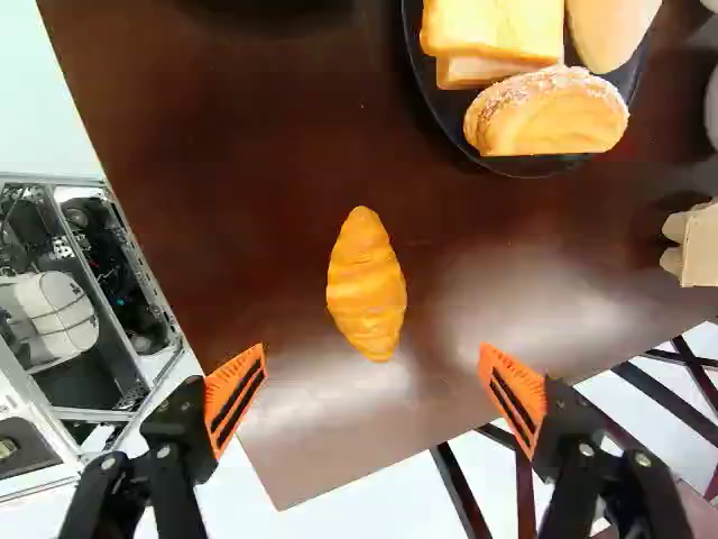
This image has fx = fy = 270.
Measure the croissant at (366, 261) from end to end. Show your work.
True span ≈ 12.6 cm
Edge pixels: (366, 208), (366, 355)
Span in pixels = 355 − 208 = 147 px
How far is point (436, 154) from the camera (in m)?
0.237
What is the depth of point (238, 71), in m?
0.186
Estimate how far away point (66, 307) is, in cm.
48.3
